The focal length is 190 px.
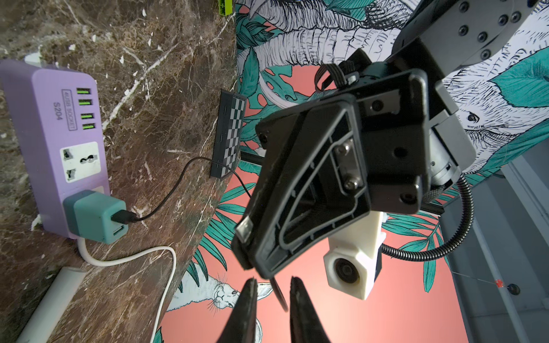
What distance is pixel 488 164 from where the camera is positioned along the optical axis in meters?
0.644

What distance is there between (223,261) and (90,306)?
39.9 centimetres

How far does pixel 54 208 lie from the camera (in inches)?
7.45

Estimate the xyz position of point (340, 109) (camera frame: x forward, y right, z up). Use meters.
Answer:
(0.079, 0.028, 0.026)

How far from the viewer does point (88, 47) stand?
0.203 meters

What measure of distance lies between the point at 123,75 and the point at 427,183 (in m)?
0.333

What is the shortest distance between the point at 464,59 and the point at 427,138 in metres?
0.092

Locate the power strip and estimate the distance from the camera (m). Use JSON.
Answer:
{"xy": [56, 133], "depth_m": 0.169}

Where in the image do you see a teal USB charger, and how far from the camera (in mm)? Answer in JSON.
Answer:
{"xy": [95, 215], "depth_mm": 183}

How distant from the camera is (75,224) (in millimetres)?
192

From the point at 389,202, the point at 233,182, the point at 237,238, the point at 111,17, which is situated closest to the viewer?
the point at 237,238

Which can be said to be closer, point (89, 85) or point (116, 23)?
point (89, 85)

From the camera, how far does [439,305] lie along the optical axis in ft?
2.145

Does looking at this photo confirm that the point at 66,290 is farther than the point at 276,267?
Yes

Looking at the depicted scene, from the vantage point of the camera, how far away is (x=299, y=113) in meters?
0.091

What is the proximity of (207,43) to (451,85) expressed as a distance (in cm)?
63.6

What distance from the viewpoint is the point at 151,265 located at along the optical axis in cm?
40.9

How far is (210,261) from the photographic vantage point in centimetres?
65.2

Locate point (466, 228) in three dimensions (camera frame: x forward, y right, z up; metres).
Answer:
(0.160, 0.163, -0.040)
